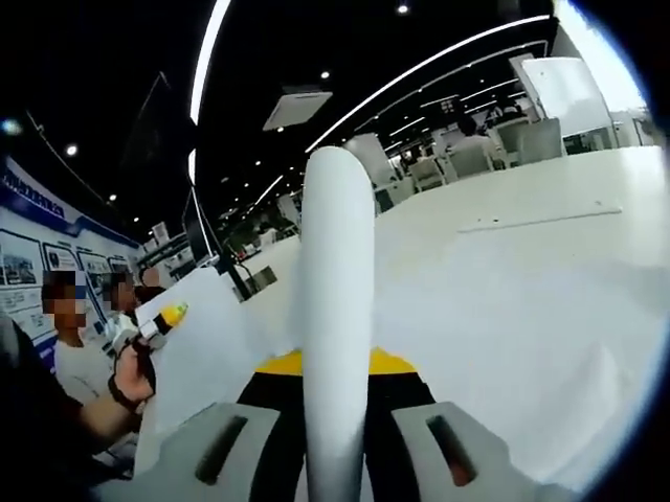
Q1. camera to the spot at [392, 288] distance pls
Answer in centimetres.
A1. 27.6

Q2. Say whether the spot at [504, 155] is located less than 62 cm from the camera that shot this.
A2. No

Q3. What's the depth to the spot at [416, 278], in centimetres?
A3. 26.7

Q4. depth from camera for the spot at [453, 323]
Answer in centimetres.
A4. 15.8

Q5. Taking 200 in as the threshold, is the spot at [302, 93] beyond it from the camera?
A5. No

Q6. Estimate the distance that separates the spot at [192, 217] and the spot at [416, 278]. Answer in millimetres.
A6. 764

